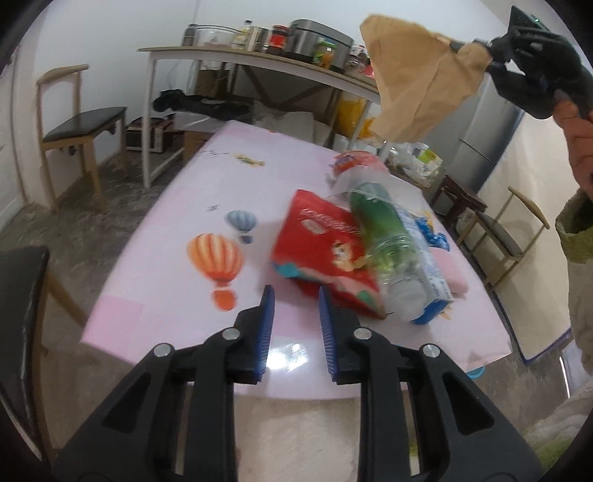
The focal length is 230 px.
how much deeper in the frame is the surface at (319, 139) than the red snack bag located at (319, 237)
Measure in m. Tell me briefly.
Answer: Estimated 1.110 m.
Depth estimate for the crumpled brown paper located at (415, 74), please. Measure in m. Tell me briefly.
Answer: The camera is 0.125 m from the crumpled brown paper located at (415, 74).
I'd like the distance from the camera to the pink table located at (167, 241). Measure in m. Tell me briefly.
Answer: Somewhere near 0.221 m.
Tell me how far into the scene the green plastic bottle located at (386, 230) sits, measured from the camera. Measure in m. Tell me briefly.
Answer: Around 0.264 m.
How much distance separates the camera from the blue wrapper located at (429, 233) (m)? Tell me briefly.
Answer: Its depth is about 0.364 m.
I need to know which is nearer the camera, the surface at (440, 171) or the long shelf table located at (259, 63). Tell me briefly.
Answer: The long shelf table located at (259, 63) is the nearer one.
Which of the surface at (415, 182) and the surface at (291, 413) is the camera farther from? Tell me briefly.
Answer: The surface at (415, 182), by depth.
